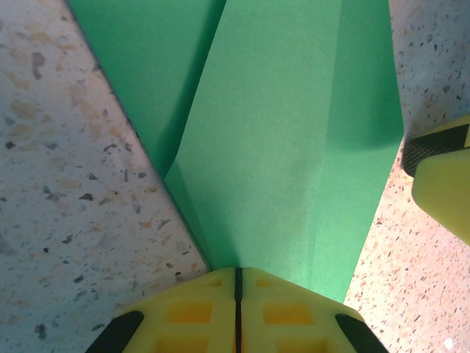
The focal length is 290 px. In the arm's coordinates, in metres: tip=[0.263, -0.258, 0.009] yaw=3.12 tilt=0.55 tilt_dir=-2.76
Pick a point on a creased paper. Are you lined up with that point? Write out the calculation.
Creased paper: pixel (286, 147)
Going straight down, the gripper lands at: (236, 278)
Gap right in the picture ≈ 0.016 m
Gap up in the picture ≈ 0.042 m
Picture right, in the arm's axes = (cos(yaw), sin(yaw)) = (cos(3.12), sin(3.12)) = (-1.000, 0.022)
Picture up, in the arm's axes = (-sin(yaw), cos(yaw)) = (-0.022, -1.000)
Move = gap right × picture right + gap up × picture up = 0.016 × (-1.000, 0.022) + 0.042 × (-0.022, -1.000) = (-0.017, -0.042) m
Target = tip + move = (0.263, -0.258) + (-0.017, -0.042) = (0.246, -0.300) m
Distance to move = √((-0.017)² + (-0.042)²) = 0.045 m
Lined up (within 0.02 m)? 0.045 ≥ 0.02, so no
